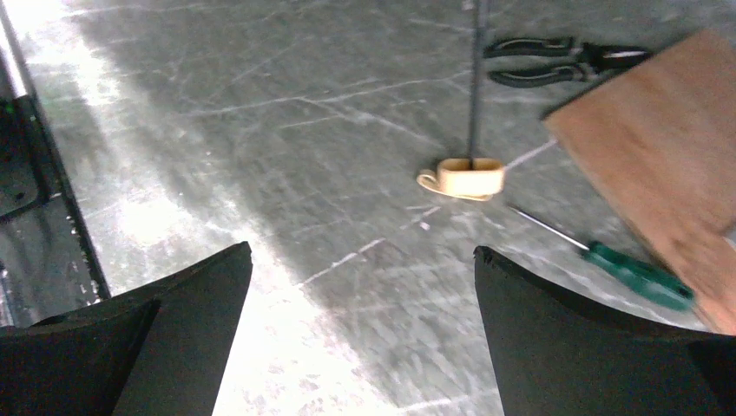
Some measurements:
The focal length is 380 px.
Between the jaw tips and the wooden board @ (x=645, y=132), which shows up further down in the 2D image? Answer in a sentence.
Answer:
The jaw tips are further down in the 2D image.
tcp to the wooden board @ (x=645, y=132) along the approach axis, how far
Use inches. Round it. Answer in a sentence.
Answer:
The gripper's remaining advance to be level with the wooden board @ (x=645, y=132) is 8 in.
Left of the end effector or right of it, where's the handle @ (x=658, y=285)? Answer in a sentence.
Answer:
In the photo, the handle @ (x=658, y=285) is found to the right of the gripper.
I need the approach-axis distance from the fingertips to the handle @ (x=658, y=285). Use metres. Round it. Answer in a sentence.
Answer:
Counting only the direction the gripper points, the handle @ (x=658, y=285) is ahead of the jaw tips by 0.06 m.
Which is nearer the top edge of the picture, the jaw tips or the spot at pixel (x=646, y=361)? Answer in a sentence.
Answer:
The jaw tips are nearer the top of the picture than the spot at pixel (x=646, y=361).
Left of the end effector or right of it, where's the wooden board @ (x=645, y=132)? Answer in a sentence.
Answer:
The wooden board @ (x=645, y=132) is positioned to the gripper's right.
